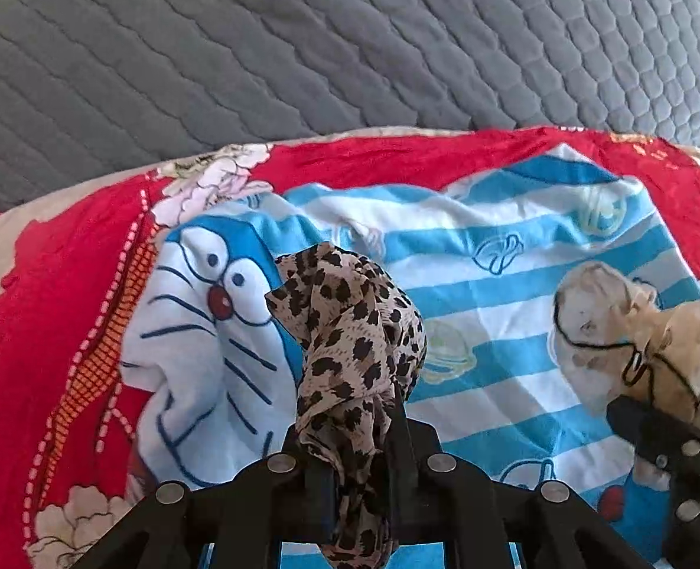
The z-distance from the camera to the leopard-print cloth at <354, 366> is 86 millimeters.
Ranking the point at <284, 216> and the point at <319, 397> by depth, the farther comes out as the point at <284, 216>.
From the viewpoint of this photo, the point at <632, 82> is 362 millimeters away.
